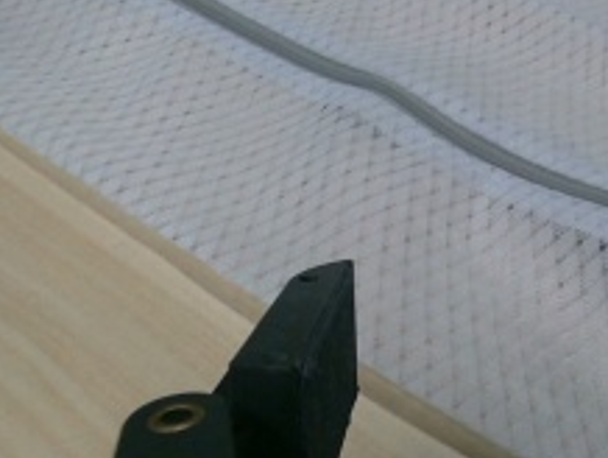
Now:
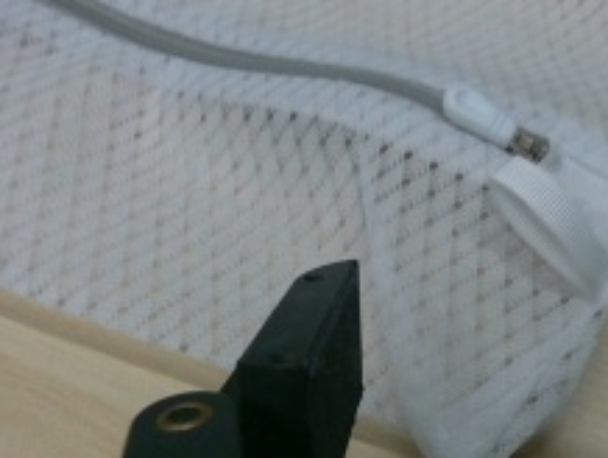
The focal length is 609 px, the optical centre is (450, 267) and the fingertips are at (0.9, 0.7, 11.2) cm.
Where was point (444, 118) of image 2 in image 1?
out of view
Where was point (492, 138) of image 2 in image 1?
out of view
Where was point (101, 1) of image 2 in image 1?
[434, 105]
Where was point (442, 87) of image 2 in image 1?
out of view
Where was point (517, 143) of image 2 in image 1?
out of view
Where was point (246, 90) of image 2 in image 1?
[578, 217]
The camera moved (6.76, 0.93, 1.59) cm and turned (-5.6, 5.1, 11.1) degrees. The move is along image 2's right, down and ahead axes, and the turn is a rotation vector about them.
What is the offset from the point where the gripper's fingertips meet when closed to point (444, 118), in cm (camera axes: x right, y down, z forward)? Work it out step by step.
Match in image 1: out of view, so can't triangulate
Estimated depth ≈ 14.6 cm
Right of the camera = (x - centre x) * depth / focal length = (444 - 450) * 14.6 / 609 = -0.1 cm
Down from the camera = (y - centre y) * depth / focal length = (118 - 267) * 14.6 / 609 = -3.6 cm
Offset = (right, down, depth) - fingertips = (-0.1, -3.6, 14.6) - (0.9, 0.7, 11.2) = (-1.0, -4.3, 3.4) cm
Between the fingers? no
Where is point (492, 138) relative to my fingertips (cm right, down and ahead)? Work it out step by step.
Match in image 1: out of view, so can't triangulate
Estimated depth ≈ 13.9 cm
Right of the camera = (x - centre x) * depth / focal length = (492 - 450) * 13.9 / 609 = 1.0 cm
Down from the camera = (y - centre y) * depth / focal length = (138 - 267) * 13.9 / 609 = -2.9 cm
Offset = (right, down, depth) - fingertips = (1.0, -2.9, 13.9) - (0.9, 0.7, 11.2) = (0.1, -3.6, 2.7) cm
Between the fingers? no
